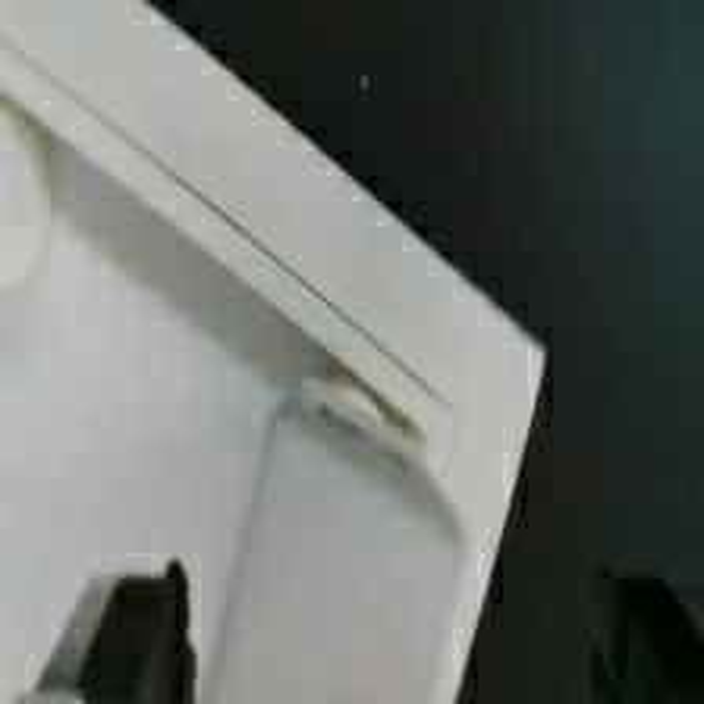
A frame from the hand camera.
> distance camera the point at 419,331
0.143 m
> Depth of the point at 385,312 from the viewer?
0.141 m
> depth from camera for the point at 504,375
0.147 m
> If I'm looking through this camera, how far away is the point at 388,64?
0.166 m
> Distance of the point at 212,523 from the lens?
0.162 m
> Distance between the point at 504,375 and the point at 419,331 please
0.027 m
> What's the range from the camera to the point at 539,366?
0.149 m
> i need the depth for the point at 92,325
0.154 m
